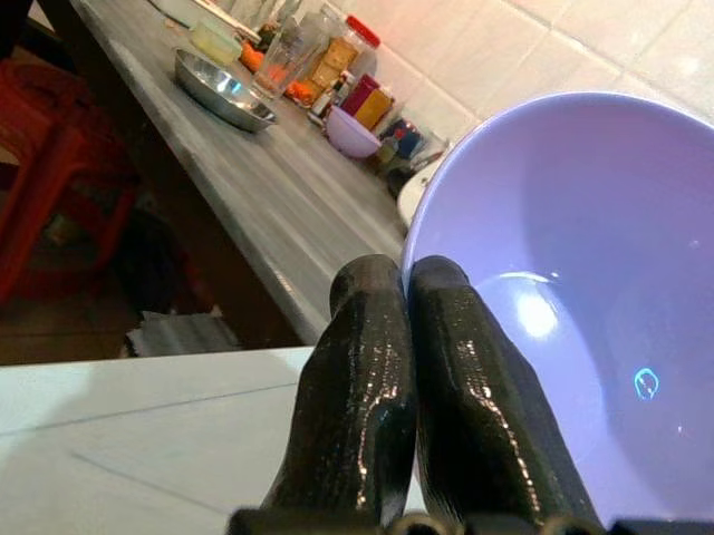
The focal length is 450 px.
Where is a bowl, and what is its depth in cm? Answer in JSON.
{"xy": [348, 136], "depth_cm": 96.5}
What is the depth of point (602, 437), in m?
0.144
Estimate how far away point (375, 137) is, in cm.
112.3
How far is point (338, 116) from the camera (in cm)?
96.3
